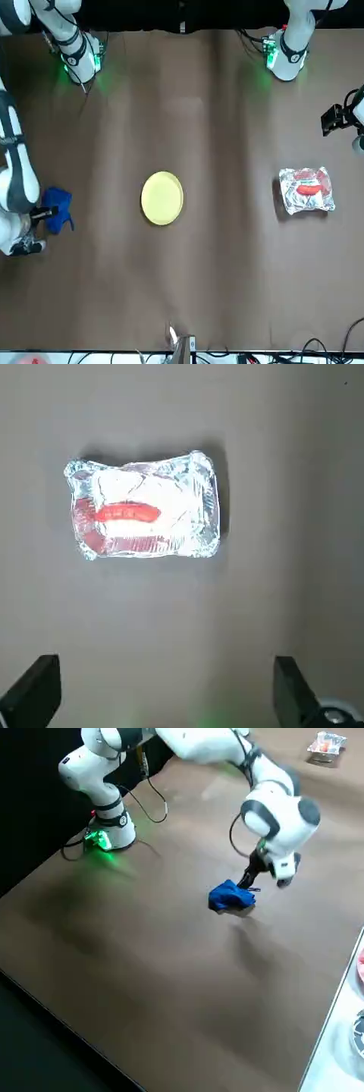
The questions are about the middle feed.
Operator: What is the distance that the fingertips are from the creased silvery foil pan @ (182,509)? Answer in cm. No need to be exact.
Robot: Approximately 43 centimetres
